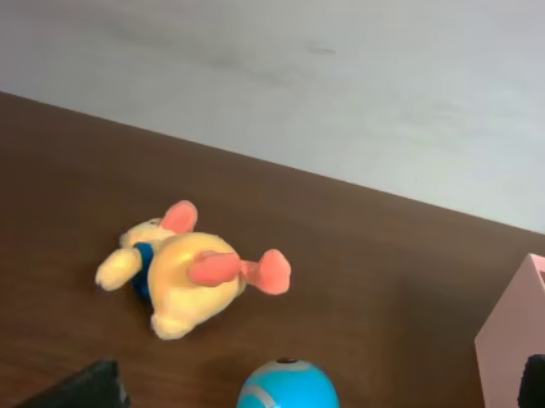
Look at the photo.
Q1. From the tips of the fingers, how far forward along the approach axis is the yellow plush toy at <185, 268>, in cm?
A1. 16.7 cm

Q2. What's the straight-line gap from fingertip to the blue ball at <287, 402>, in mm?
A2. 134 mm

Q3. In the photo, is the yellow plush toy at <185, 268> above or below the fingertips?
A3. above

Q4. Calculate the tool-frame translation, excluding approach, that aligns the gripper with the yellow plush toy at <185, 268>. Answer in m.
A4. left 0.095 m, then down 0.071 m

